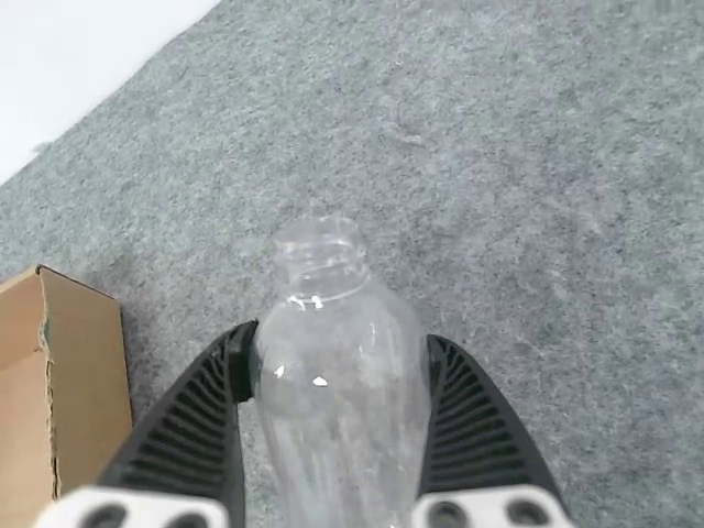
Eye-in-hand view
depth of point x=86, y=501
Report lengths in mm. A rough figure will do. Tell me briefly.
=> The range from the camera to point x=86, y=501 is 75 mm.
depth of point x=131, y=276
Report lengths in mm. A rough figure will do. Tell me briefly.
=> The range from the camera to point x=131, y=276 is 302 mm.
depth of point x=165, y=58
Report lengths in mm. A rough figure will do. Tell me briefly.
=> The range from the camera to point x=165, y=58 is 385 mm.
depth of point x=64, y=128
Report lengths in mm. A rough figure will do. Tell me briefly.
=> The range from the camera to point x=64, y=128 is 388 mm.
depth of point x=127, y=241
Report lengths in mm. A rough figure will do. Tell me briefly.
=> The range from the camera to point x=127, y=241 is 316 mm.
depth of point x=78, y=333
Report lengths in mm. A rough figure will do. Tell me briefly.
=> The range from the camera to point x=78, y=333 is 244 mm.
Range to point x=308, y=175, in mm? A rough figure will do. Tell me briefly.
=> The distance between the lens and point x=308, y=175 is 284 mm.
